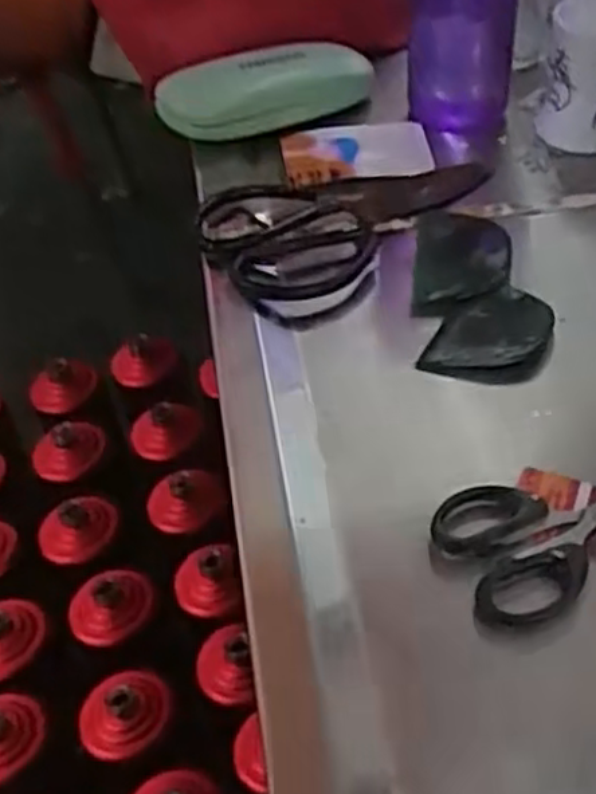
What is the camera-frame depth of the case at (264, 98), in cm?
65.2
